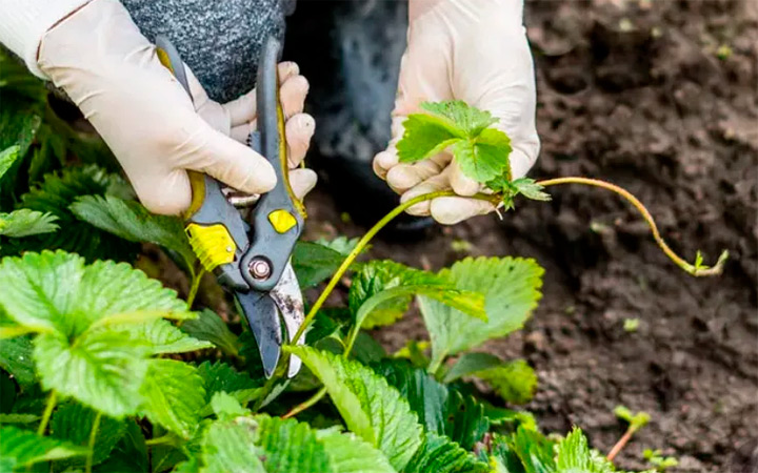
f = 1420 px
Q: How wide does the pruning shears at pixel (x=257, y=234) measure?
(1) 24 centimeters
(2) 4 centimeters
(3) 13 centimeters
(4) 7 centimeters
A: 4
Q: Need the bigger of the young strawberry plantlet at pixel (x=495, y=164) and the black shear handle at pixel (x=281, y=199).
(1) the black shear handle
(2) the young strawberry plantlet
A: 2
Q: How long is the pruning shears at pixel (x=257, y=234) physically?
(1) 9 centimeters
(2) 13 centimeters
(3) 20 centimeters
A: 3
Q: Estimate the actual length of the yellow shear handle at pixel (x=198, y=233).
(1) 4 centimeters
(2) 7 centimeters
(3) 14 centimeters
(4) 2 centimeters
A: 3
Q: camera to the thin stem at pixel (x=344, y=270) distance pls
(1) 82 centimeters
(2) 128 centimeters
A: 1
